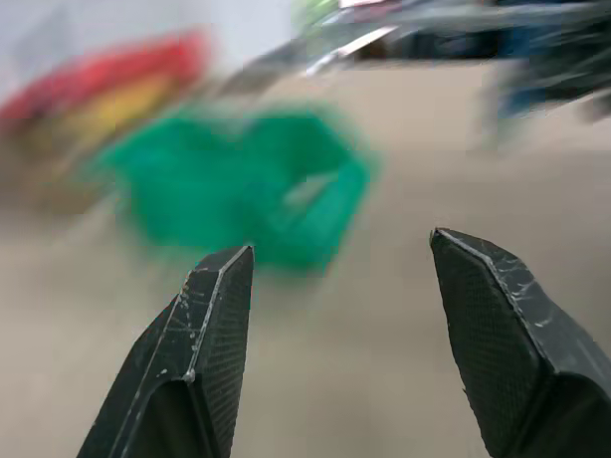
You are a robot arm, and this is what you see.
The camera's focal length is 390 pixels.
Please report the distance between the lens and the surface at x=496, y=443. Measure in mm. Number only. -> 68
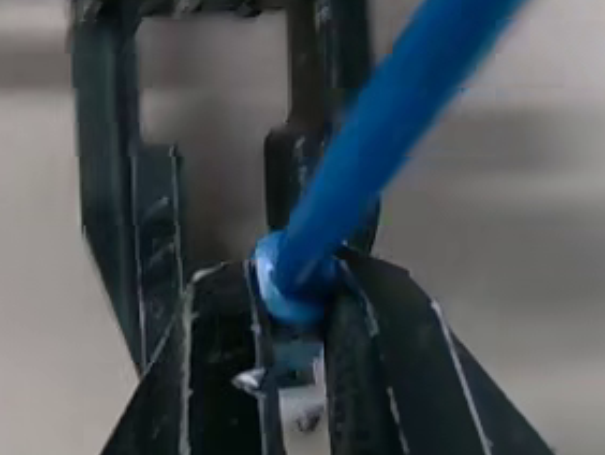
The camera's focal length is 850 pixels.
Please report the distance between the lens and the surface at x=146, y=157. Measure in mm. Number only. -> 125
